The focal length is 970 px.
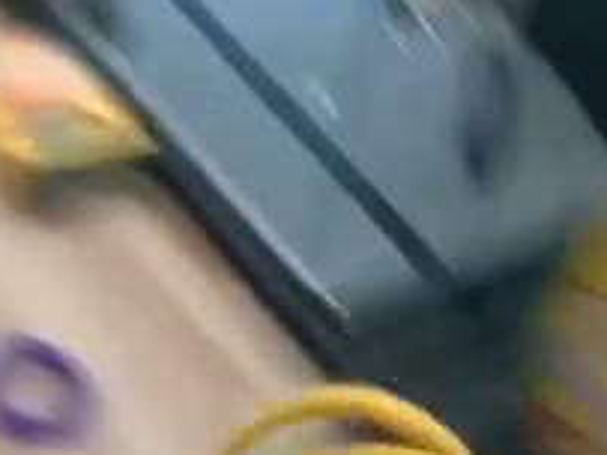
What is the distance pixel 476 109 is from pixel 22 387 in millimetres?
1980

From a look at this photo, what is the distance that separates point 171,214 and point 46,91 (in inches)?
3.66

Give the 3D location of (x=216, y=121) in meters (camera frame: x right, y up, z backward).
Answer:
(-0.169, 0.207, -2.013)

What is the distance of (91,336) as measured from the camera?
474 millimetres

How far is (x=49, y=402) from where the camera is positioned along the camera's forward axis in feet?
1.442

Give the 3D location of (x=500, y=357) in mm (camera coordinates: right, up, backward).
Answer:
(64, -42, -306)

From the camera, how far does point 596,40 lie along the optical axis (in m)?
2.418

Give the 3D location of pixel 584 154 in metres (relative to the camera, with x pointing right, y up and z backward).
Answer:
(0.694, 0.177, -2.368)

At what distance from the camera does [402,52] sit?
95.83 inches

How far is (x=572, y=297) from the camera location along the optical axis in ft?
0.922

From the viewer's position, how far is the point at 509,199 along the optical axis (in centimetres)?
213.7

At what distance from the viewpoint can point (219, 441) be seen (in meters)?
0.452

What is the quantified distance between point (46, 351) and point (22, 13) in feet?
0.856

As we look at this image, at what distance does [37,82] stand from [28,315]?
144 millimetres

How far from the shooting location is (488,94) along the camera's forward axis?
235.5 centimetres

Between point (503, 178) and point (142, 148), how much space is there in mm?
1725

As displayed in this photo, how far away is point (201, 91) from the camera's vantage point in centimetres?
206.8
